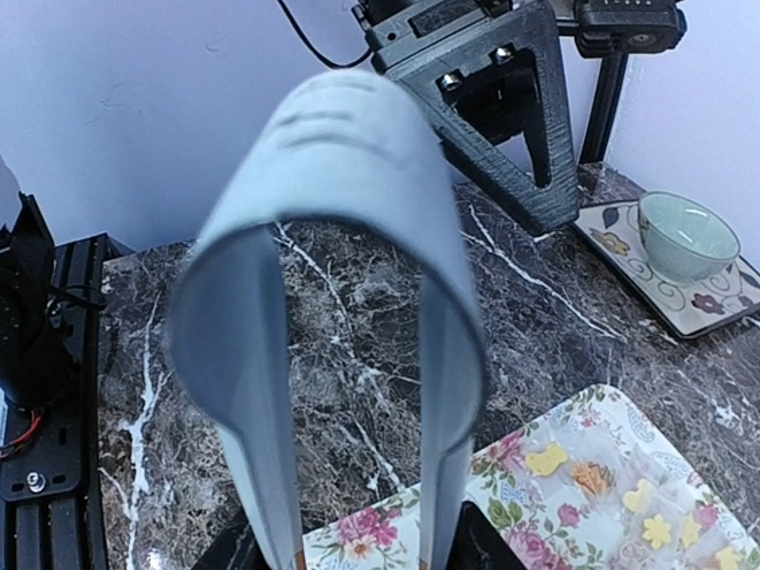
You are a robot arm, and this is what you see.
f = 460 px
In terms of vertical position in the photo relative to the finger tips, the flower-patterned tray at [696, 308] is further up.
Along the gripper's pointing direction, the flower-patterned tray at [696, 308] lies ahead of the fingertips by 26.4 centimeters.
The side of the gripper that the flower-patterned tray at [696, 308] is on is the right.
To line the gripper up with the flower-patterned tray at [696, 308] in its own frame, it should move 33.3 centimeters to the right and 8.8 centimeters down.
